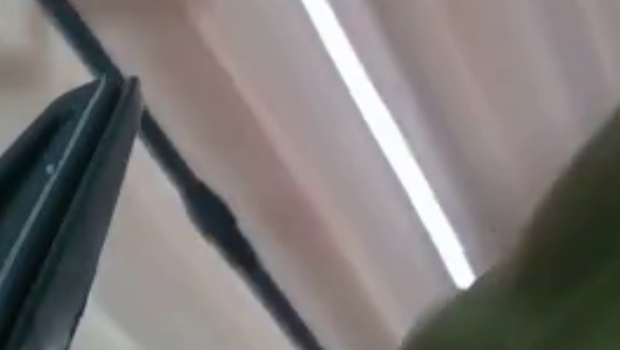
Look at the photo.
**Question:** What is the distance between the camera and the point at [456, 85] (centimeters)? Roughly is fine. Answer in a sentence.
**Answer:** The z-distance from the camera to the point at [456, 85] is 87 centimeters.

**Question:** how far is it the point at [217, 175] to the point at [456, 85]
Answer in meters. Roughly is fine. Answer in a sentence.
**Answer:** The distance separating the point at [217, 175] and the point at [456, 85] is roughly 0.29 meters.

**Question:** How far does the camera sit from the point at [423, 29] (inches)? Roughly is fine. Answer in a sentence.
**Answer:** Measured from the camera, the point at [423, 29] is 32 inches away.

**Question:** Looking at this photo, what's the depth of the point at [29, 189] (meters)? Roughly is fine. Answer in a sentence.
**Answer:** The z-distance from the camera to the point at [29, 189] is 0.13 meters.

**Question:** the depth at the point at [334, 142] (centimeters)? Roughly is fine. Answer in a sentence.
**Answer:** Relative to the camera, the point at [334, 142] sits at a depth of 88 centimeters.

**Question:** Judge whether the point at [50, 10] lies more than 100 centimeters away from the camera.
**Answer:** No.

